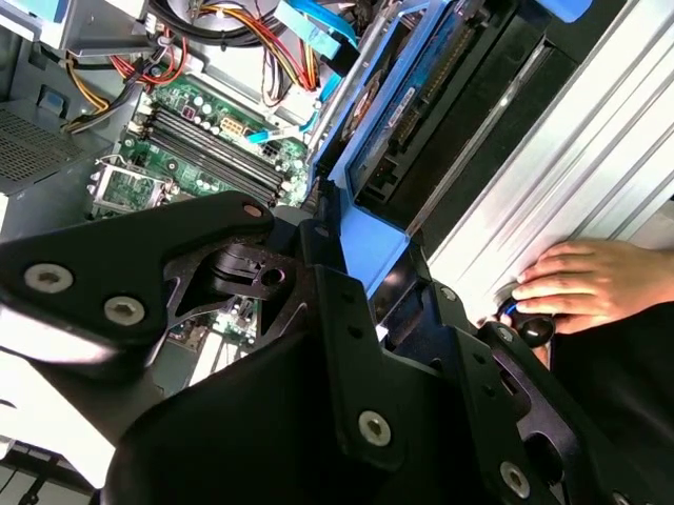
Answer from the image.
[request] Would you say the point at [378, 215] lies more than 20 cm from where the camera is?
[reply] No.
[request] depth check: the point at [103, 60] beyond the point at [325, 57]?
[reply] Yes.
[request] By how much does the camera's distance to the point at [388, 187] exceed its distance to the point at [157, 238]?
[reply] Roughly 6.4 cm.
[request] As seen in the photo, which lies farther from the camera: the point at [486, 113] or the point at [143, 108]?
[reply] The point at [143, 108].
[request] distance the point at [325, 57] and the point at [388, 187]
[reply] Roughly 9.0 cm.
